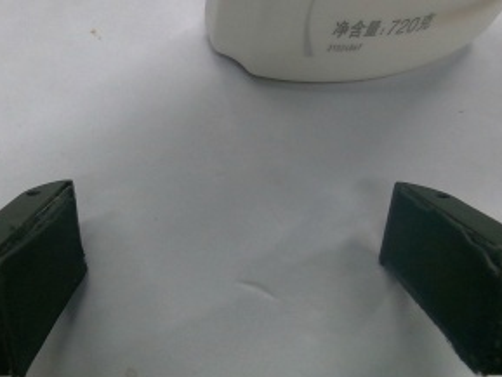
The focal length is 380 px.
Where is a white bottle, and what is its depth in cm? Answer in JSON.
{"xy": [296, 39], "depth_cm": 10.9}
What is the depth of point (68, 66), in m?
0.129
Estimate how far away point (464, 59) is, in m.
0.134
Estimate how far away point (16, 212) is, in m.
0.075
